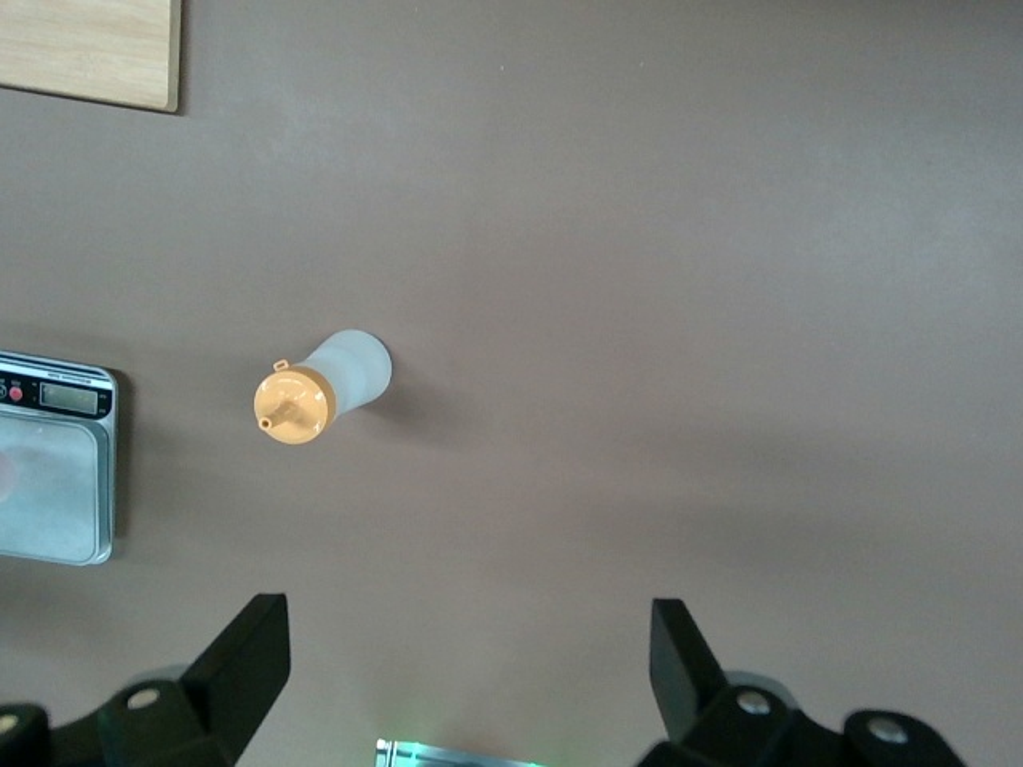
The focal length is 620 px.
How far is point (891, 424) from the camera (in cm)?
58.0
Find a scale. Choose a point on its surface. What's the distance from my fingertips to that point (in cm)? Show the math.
Where the fingertips would meet: pixel (474, 611), depth ≈ 16.4 cm
Scale: pixel (58, 406), depth ≈ 58.2 cm
Ahead = object depth - fingertip depth = 58.2 - 16.4 = 41.8 cm
Right of the fingertips ≈ -42.3 cm
Down from the fingertips ≈ -4.0 cm
Straight-line distance = sqrt(ahead^2 + right^2 + down^2) = sqrt(41.8^2 + (-42.3)^2 + (-4.0)^2) = 59.6 cm
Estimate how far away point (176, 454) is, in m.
0.611
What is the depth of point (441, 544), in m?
0.622
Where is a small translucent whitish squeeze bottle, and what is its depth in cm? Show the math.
Location: (346, 374)
Edge pixels: (304, 360), (340, 415)
Span in pixels = sqrt((340 - 304)^2 + (415 - 360)^2) = 66 px
Physical span ≈ 5.0 cm
Depth = focal length * physical span / span in pixels = 620 * 5.0 / 66 = 47.0 cm
